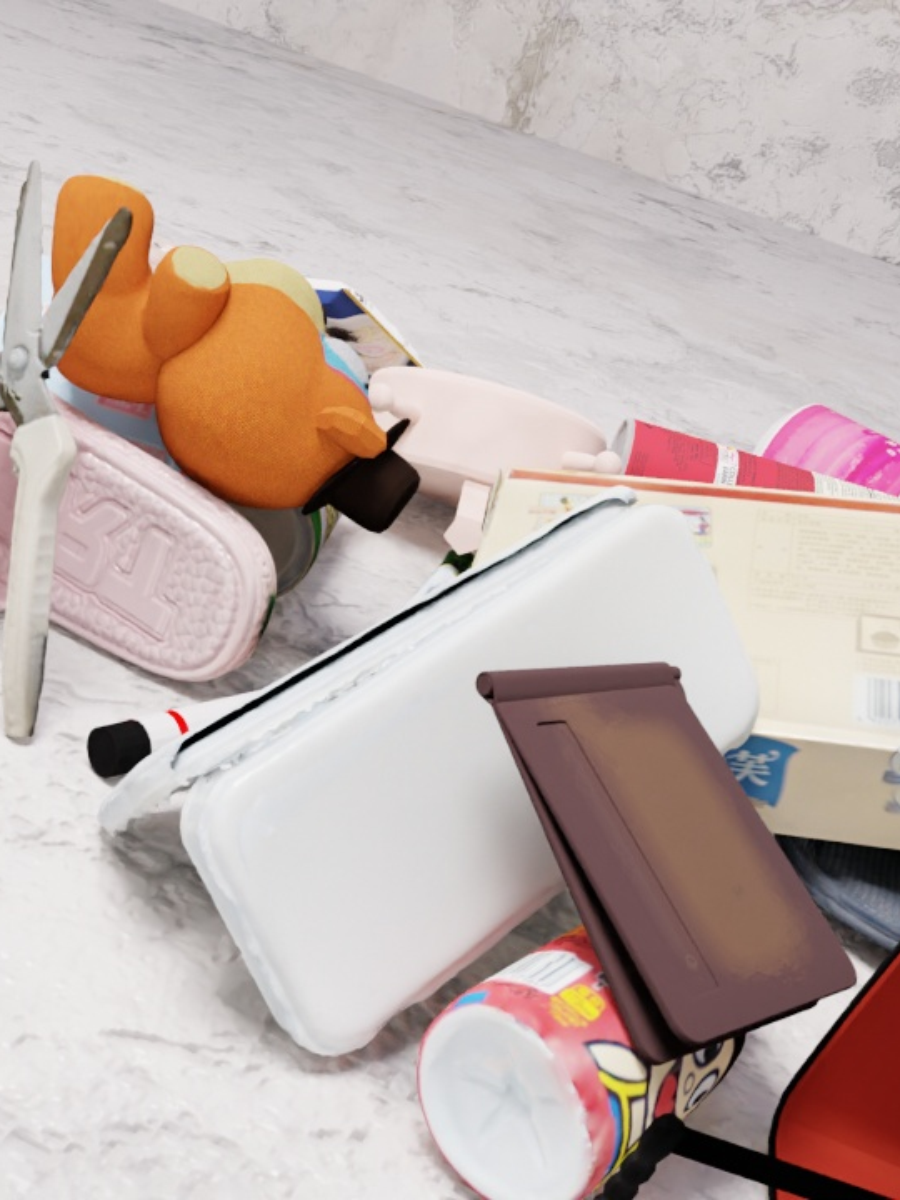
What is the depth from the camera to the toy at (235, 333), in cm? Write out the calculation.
Edge pixels: (54, 217), (412, 498)
Actual size across the view ≈ 18.0 cm
Apparent size = √((412 − 54)² + (498 − 217)²) = 455 px
Focal length ≈ 1530 px
Depth = focal length × actual size ÷ apparent size = 1530 × 18.0 ÷ 455 = 60.5 cm
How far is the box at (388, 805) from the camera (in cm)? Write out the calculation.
Edge pixels: (224, 922), (708, 559)
Actual size across the view ≈ 19.8 cm
Apparent size = √((708 − 224)² + (922 − 559)²) = 605 px
Depth = focal length × actual size ÷ apparent size = 1530 × 19.8 ÷ 605 = 50.1 cm
